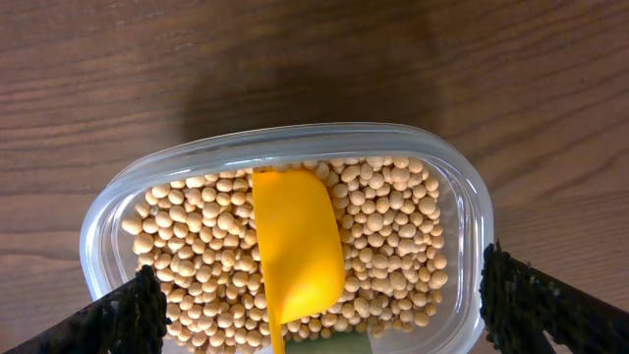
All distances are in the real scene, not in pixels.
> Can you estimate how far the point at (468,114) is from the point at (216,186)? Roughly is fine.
14 cm.
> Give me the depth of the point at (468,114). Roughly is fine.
18 cm.
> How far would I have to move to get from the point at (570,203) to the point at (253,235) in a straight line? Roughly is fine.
20 cm.
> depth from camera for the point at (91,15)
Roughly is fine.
16 cm.
